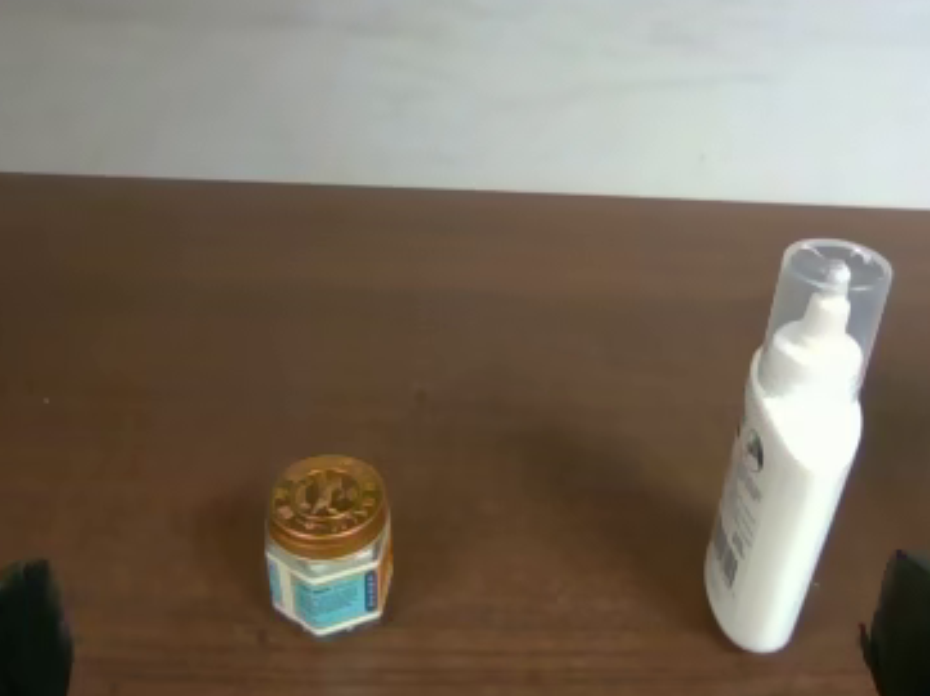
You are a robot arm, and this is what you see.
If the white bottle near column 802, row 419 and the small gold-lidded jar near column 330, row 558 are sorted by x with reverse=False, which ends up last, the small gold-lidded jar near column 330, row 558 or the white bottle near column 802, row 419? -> the white bottle
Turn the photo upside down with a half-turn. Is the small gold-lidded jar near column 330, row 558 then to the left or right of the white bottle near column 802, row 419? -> right
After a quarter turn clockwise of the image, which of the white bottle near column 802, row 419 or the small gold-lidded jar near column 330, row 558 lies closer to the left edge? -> the small gold-lidded jar
